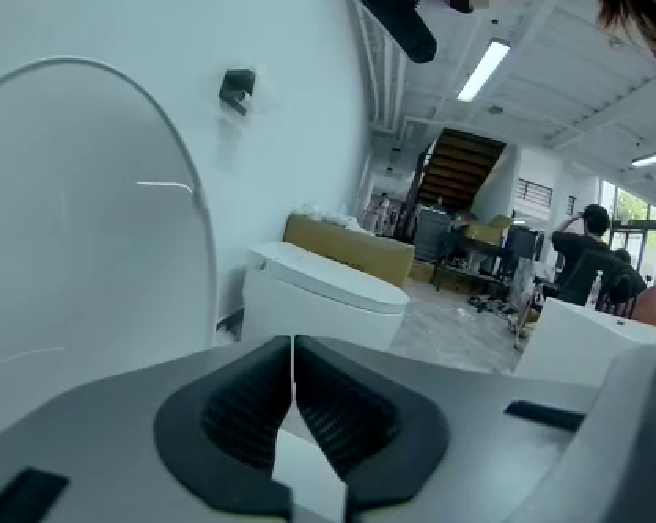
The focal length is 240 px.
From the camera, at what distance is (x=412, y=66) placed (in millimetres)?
2676

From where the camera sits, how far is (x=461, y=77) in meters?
2.60

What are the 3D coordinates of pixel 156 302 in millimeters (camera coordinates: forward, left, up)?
(266, 221, -61)

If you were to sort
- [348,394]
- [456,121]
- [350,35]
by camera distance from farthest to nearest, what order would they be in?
[456,121] → [350,35] → [348,394]

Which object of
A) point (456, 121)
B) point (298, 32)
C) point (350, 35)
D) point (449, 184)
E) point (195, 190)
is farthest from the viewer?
point (449, 184)

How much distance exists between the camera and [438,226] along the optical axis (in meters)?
3.93

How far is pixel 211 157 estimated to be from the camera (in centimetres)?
72.6

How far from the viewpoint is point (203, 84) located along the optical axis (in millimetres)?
555

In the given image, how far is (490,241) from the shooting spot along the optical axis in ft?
12.34

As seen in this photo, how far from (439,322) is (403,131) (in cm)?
361.1

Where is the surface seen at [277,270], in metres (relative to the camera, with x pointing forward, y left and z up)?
(0.957, 0.203, -0.041)

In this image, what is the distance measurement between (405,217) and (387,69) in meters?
2.72

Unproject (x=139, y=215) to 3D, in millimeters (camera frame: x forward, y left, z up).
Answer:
(224, 221, 47)

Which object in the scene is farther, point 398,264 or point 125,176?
point 398,264

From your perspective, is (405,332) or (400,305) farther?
(405,332)

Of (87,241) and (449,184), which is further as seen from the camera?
(449,184)

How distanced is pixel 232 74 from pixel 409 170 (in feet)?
14.76

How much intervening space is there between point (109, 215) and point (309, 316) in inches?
32.45

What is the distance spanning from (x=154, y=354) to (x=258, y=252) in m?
0.75

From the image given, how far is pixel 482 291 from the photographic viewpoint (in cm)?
378.7

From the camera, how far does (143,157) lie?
0.689ft

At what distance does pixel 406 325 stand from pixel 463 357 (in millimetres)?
521

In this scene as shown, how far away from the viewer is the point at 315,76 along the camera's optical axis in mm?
1285
